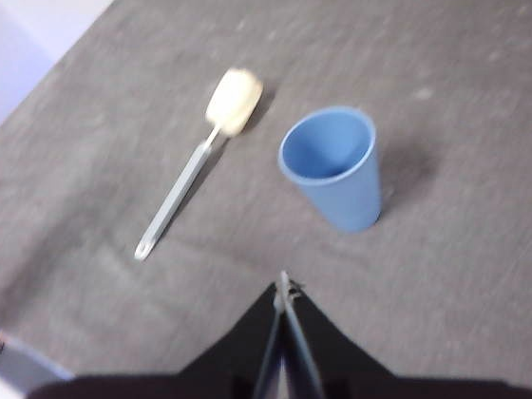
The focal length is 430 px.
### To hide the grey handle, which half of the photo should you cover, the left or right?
Left

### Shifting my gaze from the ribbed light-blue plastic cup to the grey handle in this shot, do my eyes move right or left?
Left

